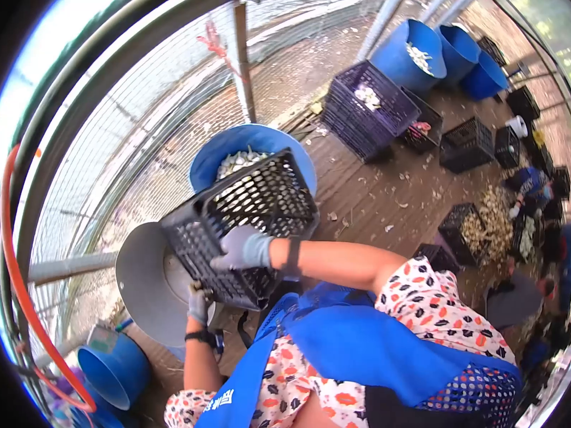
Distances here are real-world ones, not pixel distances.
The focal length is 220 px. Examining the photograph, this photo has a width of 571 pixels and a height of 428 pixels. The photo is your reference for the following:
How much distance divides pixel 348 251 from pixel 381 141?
936 millimetres

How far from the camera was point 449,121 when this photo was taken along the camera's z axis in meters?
1.604

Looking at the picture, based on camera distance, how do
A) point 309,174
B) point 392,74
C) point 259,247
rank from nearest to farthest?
1. point 259,247
2. point 309,174
3. point 392,74

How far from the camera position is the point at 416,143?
1.430 meters

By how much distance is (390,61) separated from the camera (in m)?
1.204

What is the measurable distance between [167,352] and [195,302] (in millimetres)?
1470

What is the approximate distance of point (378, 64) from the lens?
4.419ft

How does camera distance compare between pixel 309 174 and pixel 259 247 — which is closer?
pixel 259 247

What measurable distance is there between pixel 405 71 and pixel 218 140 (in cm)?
136.4

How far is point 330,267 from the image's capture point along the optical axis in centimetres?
34.5

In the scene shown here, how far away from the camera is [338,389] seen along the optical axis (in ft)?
0.390

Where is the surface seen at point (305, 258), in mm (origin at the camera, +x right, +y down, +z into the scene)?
(34, 76, 370)

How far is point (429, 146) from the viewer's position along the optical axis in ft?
4.644

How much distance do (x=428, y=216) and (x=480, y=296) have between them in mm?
1276

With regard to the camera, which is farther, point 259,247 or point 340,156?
point 340,156

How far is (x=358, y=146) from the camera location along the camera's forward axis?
50.95 inches

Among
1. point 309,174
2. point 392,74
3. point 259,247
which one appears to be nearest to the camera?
point 259,247

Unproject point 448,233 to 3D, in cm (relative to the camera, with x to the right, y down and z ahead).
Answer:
(127.6, 15.6, 138.6)

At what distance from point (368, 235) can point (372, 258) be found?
1.137 m

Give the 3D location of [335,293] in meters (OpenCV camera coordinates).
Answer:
(0.112, 0.183, 0.469)

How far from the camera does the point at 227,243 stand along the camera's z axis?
1.376ft

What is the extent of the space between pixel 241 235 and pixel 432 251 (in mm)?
1474
